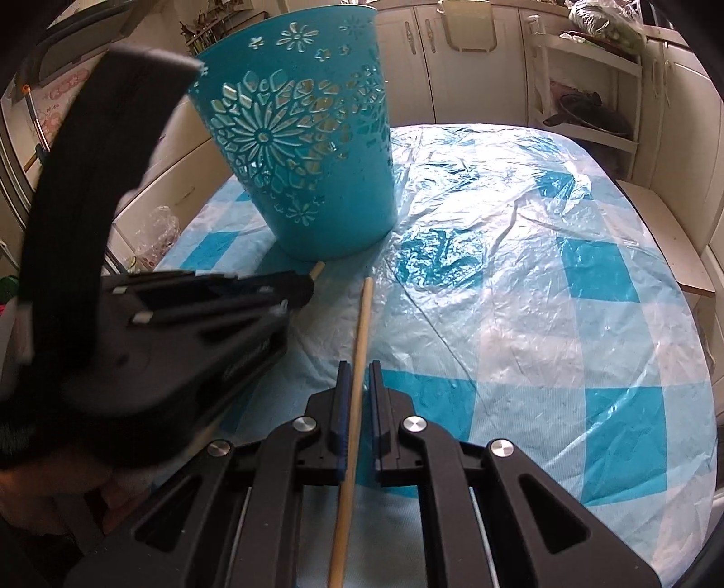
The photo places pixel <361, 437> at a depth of 4.3 inches.
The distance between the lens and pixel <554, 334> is 4.6 inches.
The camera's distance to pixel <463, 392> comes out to 4.5 inches.
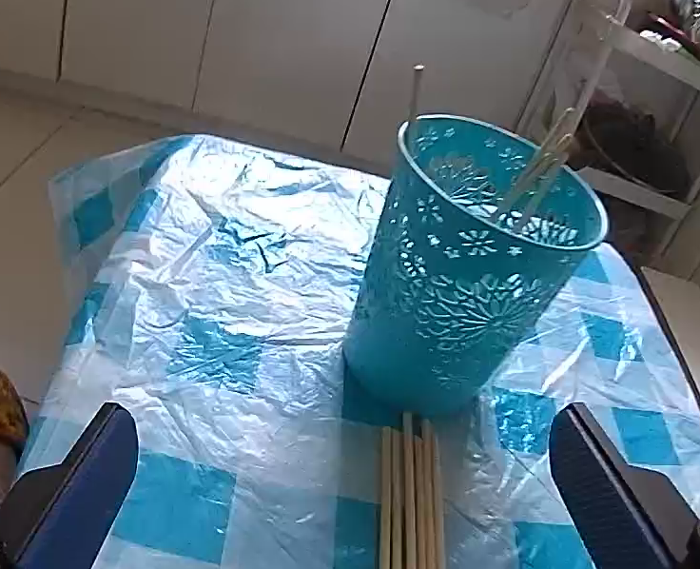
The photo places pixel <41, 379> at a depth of 30.4 inches.
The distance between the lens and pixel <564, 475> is 4.3 inches.
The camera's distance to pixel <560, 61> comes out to 45.1 inches.
